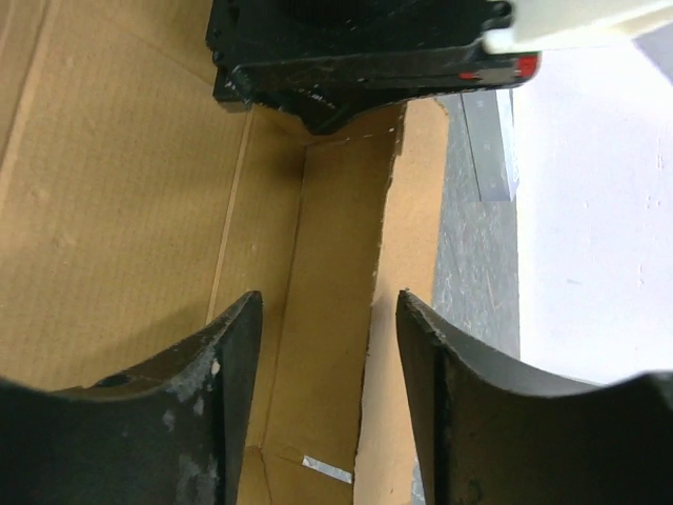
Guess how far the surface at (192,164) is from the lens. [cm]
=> Looking through the camera, the surface at (192,164) is about 18.9 centimeters away.
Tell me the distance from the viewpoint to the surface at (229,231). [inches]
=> The depth of the surface at (229,231) is 8.2 inches.
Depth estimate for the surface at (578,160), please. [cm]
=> The surface at (578,160) is at a depth of 61.7 centimeters.
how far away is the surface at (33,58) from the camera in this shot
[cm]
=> The z-distance from the camera to the surface at (33,58) is 13.7 centimeters.
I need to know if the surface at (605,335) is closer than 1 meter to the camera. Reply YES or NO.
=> YES
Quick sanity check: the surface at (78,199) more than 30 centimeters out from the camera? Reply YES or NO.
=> NO
